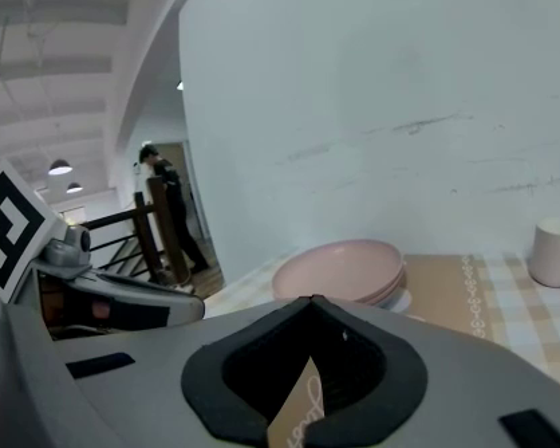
What's the front-to-back distance from the surface at <469, 150> to the surface at <154, 217>, relative to the camera? Measure in centimeters.
162.4cm.
What's the front-to-back distance from the surface at <394, 158> to the surface at <125, 192>, relative to the camera? Measure in centimeters.
292.7cm.
What's the front-to-back distance from the surface at <407, 168> to the surface at <269, 149>, relative to the camera? Measure in centimeters.
24.7cm.
